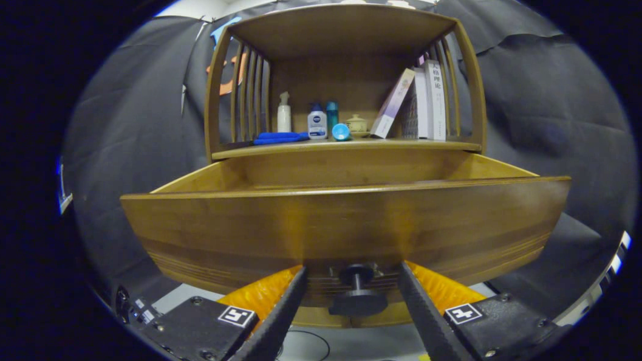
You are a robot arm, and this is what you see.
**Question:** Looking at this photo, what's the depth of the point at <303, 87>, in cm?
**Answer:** 61.1 centimeters

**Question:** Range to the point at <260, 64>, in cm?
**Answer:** 52.0 centimeters

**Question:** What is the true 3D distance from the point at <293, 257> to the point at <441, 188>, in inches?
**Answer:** 4.8 inches

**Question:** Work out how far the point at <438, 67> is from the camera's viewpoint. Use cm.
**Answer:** 37.0 centimeters

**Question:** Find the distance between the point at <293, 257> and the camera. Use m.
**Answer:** 0.138 meters

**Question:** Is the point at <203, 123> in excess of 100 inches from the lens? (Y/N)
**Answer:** N

